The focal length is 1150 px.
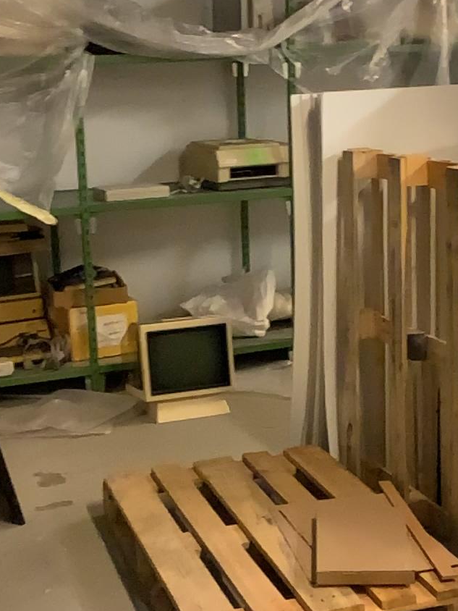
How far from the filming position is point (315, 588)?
3048 millimetres

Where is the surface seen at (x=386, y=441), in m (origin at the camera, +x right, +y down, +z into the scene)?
(0.54, 0.46, 3.93)

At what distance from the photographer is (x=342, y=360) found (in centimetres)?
416

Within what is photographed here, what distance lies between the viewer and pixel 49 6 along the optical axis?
16.2ft

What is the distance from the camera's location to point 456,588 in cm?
307

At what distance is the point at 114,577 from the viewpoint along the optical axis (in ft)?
11.4

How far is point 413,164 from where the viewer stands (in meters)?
3.56

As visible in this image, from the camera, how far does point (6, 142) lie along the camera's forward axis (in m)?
4.99

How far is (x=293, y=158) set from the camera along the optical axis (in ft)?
13.1

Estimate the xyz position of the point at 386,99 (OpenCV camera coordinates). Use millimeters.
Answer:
(542, -710, 3971)

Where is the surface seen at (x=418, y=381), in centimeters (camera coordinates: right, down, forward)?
(61, 25, 372)

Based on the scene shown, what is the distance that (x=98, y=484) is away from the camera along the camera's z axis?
13.5 feet
